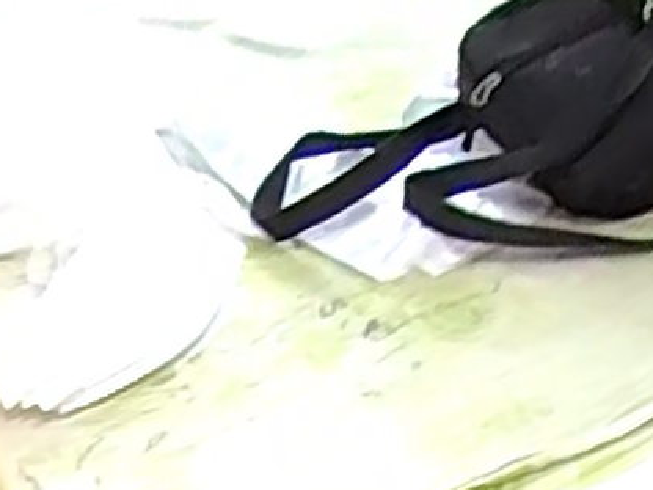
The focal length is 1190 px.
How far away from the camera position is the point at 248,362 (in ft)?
2.40

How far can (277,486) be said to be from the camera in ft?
2.03

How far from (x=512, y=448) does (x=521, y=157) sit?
269 millimetres

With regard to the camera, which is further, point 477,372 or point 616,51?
point 616,51

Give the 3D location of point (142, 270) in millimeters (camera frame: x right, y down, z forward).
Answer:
(-130, 18, 832)

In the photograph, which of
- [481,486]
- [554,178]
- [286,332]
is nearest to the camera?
[481,486]

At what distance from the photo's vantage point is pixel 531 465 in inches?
24.11

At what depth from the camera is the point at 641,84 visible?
840 mm

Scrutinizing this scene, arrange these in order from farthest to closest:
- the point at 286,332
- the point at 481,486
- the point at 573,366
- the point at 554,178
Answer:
the point at 554,178 → the point at 286,332 → the point at 573,366 → the point at 481,486

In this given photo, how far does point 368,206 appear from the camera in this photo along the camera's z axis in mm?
841

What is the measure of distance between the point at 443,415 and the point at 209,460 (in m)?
0.13

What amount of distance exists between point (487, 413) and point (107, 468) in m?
0.21

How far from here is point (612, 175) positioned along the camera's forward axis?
0.84 meters

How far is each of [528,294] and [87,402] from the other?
0.945 ft

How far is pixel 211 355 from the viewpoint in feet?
2.44

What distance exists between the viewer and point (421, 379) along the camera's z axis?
27.48 inches

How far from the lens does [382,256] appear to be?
2.749 ft

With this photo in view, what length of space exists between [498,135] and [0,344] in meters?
0.40

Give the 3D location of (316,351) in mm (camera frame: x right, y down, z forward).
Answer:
(-6, 65, 735)

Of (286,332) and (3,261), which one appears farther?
(3,261)

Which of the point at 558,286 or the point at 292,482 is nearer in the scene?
the point at 292,482

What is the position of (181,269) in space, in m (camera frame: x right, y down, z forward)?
(-0.103, 0.017, 0.843)

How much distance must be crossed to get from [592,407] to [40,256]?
45.1 cm
